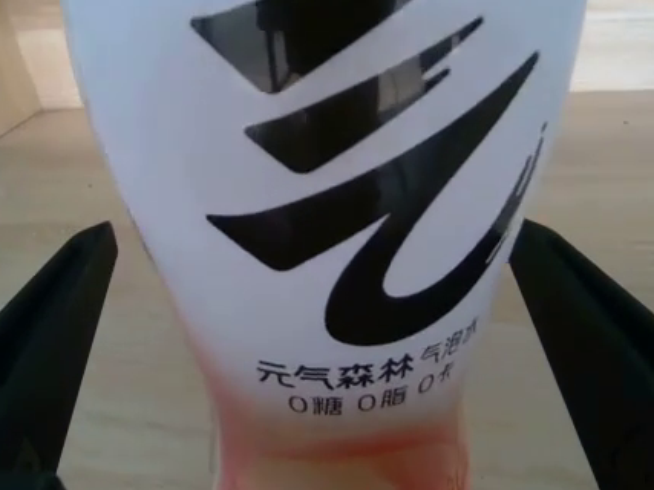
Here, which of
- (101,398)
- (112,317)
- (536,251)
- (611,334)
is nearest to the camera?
(611,334)

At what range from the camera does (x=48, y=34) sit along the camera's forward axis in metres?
0.430

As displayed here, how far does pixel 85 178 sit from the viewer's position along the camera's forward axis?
360mm

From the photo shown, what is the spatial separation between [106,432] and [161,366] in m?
0.034

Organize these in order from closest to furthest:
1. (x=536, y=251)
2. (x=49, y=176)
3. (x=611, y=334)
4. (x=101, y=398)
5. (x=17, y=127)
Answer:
(x=611, y=334) < (x=536, y=251) < (x=101, y=398) < (x=49, y=176) < (x=17, y=127)

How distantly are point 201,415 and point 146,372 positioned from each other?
33 mm

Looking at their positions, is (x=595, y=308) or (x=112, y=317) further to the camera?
(x=112, y=317)

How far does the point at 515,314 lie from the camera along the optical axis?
0.219 m

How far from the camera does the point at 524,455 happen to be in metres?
0.161

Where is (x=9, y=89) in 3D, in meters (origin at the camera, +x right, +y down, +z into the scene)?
(-0.290, -0.143, 0.431)

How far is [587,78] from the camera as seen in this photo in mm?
406

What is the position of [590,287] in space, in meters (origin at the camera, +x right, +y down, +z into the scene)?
(0.049, 0.008, 0.097)

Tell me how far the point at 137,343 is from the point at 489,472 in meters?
0.140

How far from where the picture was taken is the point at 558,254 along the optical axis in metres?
0.106

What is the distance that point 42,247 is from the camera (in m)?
0.274

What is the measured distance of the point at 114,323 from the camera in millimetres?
213

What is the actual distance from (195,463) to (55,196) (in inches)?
10.04

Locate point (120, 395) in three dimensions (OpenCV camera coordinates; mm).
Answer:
(-77, 56, 178)

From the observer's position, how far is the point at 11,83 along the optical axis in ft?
1.419

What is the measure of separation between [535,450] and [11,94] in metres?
0.492

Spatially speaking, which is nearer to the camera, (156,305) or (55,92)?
(156,305)

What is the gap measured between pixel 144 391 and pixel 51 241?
14.8cm

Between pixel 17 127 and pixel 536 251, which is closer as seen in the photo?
pixel 536 251
